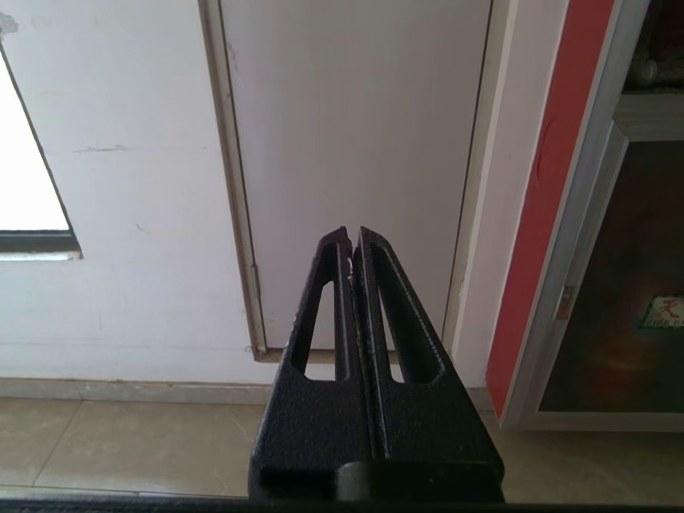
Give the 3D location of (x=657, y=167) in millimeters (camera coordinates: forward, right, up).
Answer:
(815, 530, 149)

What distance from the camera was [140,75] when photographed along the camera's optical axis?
93.1 cm

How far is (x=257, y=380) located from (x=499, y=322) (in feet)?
2.386

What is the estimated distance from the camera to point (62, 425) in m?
1.399

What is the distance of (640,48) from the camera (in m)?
0.787

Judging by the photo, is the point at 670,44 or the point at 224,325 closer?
the point at 670,44

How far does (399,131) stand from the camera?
101.4 cm

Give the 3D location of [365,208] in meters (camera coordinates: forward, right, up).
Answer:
(1.118, 0.056, 0.115)

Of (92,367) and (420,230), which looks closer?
(420,230)

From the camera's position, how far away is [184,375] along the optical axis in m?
1.421

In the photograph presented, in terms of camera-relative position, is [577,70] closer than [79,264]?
Yes

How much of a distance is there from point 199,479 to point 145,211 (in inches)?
29.43

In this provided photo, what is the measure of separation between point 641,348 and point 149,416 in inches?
52.88

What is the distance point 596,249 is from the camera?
0.907m

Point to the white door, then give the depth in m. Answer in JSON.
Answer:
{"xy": [353, 142], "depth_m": 1.030}

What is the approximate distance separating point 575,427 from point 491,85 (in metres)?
0.847

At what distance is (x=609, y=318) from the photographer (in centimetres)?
99.9

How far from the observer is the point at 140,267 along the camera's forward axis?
47.12 inches
